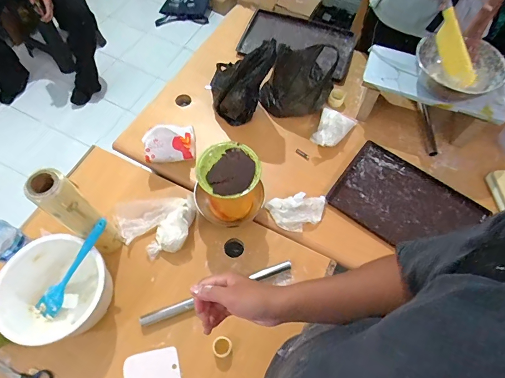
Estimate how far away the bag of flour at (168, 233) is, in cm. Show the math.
Opposite edges: (114, 216), (195, 216)
Physical size parallel to the image plane ≈ 19.6 cm
Size in pixels = 195 − 114 = 81 px
Focal length ≈ 330 px
Distance = focal length × physical size ÷ size in pixels = 330 × 19.6 ÷ 81 = 79.9 cm
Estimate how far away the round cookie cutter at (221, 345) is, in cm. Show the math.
Opposite edges: (222, 336), (222, 358)
Physical size parallel to the image plane ≈ 4.7 cm
Size in pixels = 358 − 336 = 22 px
Distance = focal length × physical size ÷ size in pixels = 330 × 4.7 ÷ 22 = 70.5 cm
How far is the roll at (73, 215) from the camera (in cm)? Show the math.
Opposite edges: (31, 174), (121, 246)
Physical size parallel to the image plane ≈ 22.9 cm
Size in pixels = √((121 − 31)² + (246 − 174)²) = 115 px
Distance = focal length × physical size ÷ size in pixels = 330 × 22.9 ÷ 115 = 65.7 cm
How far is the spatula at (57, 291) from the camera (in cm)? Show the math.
Opposite edges: (106, 222), (39, 313)
Physical size parallel to the image plane ≈ 23.6 cm
Size in pixels = √((106 − 39)² + (313 − 222)²) = 113 px
Distance = focal length × physical size ÷ size in pixels = 330 × 23.6 ÷ 113 = 68.9 cm
